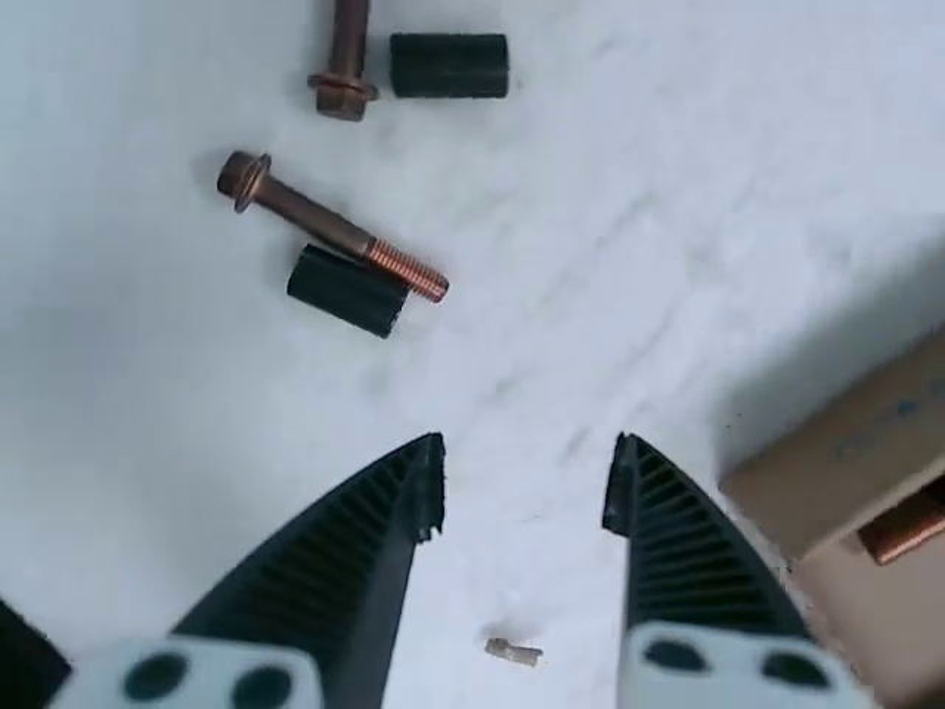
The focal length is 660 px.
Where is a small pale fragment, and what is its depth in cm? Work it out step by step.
Pixel: (513, 647)
Opposite edges: (484, 643), (540, 659)
Size in pixels = sqrt((540 - 484)^2 + (659 - 643)^2) = 58 px
Actual size ≈ 2.0 cm
Depth = focal length * actual size / size in pixels = 660 * 2.0 / 58 = 22.8 cm
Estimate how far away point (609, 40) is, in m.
0.20
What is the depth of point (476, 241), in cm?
21.3
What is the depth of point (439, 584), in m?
0.23
